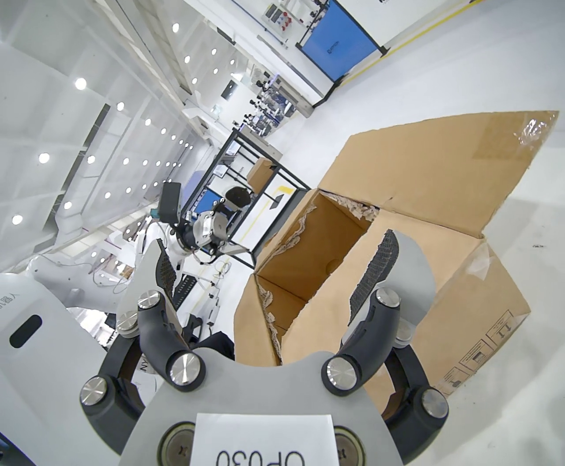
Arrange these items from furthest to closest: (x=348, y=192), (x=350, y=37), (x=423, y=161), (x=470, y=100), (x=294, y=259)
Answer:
(x=350, y=37), (x=470, y=100), (x=294, y=259), (x=348, y=192), (x=423, y=161)

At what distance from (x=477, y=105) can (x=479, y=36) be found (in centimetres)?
79.4

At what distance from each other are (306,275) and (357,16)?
377.8 centimetres

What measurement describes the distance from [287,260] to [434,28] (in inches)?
119.50

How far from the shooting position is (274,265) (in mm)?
472

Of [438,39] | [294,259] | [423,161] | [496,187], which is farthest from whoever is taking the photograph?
[438,39]

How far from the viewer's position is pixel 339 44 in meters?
3.166

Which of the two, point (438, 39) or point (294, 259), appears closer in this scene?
point (294, 259)

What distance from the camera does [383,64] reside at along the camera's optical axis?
2541mm

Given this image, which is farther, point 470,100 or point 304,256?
point 470,100

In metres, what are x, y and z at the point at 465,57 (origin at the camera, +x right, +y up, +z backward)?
(1.418, 1.208, -1.333)

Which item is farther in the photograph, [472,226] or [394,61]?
[394,61]

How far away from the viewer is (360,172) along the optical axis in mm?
314

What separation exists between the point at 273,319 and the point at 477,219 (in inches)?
11.81

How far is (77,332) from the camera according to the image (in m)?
0.416

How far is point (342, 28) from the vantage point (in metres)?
2.892

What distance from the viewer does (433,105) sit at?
1403mm

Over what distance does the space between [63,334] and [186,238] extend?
30.7 centimetres

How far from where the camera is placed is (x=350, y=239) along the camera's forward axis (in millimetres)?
480

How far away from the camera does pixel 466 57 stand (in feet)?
4.324

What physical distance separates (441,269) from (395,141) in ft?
0.608

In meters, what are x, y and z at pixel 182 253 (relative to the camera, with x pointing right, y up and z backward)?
(-0.189, -0.064, -0.445)

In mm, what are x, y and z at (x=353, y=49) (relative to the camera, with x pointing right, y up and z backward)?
(1287, 2733, -3105)
